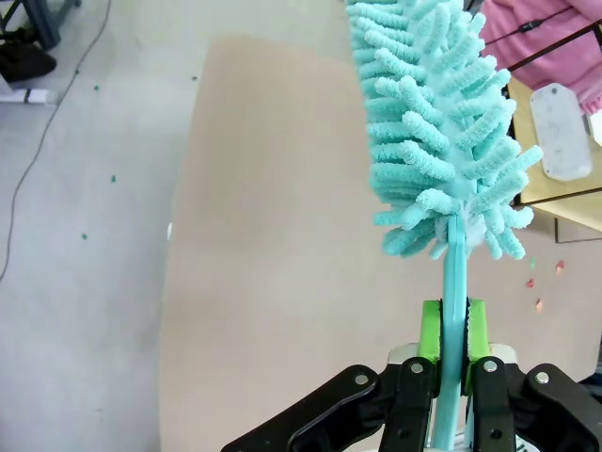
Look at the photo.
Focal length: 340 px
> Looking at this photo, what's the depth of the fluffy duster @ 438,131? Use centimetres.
It's roughly 14.0 cm from the lens.
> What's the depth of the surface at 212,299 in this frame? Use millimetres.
About 387 mm from the camera.
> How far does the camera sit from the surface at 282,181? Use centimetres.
45.8 cm or so.
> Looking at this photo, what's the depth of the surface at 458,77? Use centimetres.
Somewhere near 13.9 cm.
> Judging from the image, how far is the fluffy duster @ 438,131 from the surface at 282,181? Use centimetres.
Approximately 33.3 cm.
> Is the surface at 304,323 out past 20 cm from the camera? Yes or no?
Yes.
